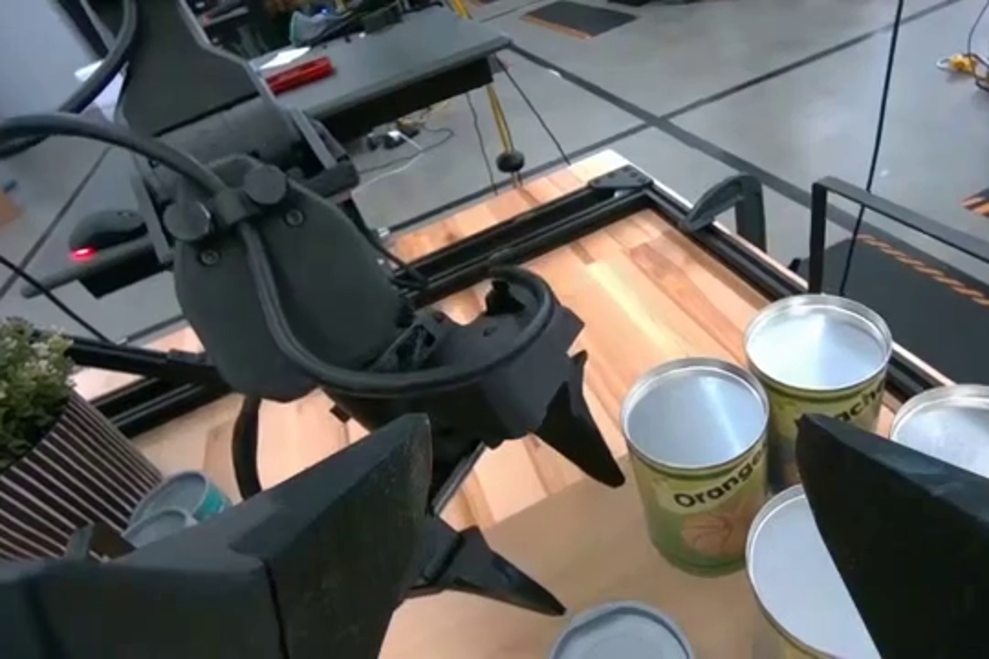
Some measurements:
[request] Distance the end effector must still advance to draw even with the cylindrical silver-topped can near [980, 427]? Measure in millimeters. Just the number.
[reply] 115
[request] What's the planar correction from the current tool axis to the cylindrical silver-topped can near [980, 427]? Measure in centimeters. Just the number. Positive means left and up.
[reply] (-15.8, -6.4)
